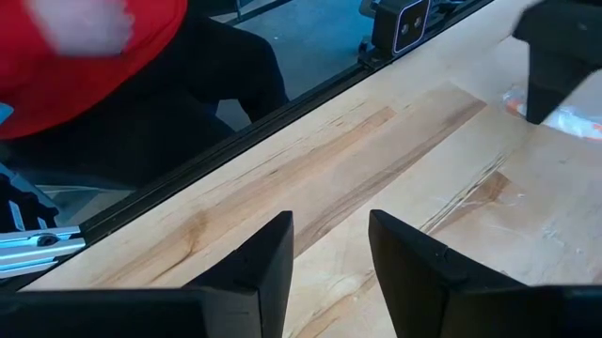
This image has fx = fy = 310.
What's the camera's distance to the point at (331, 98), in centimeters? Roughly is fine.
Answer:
28 centimeters
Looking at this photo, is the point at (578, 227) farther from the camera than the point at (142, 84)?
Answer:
No
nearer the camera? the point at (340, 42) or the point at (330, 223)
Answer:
The point at (330, 223)
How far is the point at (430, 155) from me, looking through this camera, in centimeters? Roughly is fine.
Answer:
24 centimeters
